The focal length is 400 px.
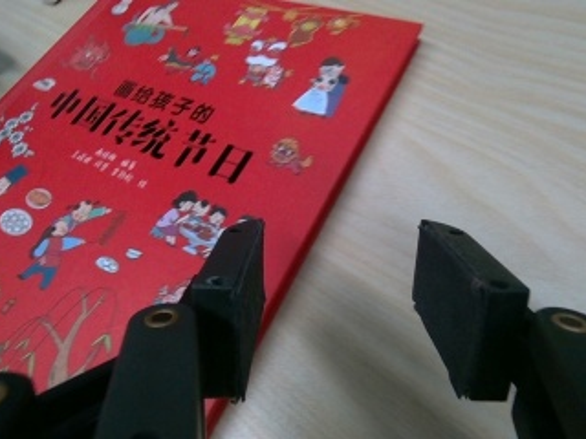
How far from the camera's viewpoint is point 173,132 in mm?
162

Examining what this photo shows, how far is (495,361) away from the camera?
69 millimetres

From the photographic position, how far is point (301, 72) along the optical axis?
162 millimetres

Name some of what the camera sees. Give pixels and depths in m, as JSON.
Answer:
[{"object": "red book", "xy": [141, 156], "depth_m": 0.159}]

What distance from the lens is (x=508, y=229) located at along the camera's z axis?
0.422ft

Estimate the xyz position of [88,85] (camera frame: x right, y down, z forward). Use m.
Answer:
(-0.095, -0.063, 0.187)

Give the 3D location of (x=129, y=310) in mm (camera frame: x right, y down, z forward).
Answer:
(-53, 29, 130)

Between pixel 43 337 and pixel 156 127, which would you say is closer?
pixel 43 337

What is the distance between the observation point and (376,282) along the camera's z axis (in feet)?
0.425

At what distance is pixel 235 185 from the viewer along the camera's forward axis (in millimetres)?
144

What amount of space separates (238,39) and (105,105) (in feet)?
0.218

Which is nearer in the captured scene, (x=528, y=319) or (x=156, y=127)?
(x=528, y=319)

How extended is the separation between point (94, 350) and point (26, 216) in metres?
0.067

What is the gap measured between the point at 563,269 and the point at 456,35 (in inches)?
4.28

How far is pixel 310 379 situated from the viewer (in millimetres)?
120

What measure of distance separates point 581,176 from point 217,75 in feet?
0.472

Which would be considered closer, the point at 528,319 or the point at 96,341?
the point at 528,319

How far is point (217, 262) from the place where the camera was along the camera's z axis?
77 mm
